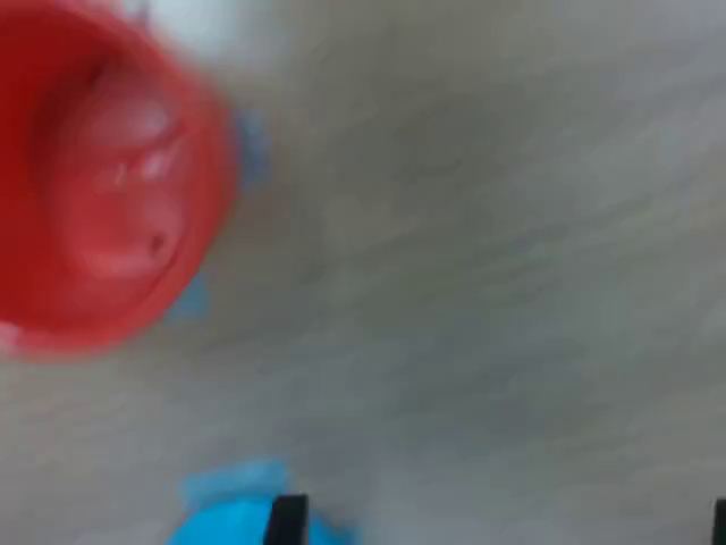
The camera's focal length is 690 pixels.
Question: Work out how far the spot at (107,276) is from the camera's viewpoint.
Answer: about 26 cm

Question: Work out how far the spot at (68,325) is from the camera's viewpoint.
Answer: about 21 cm

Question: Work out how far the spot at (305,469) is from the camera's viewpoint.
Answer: about 29 cm

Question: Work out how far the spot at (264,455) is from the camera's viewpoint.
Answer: about 29 cm

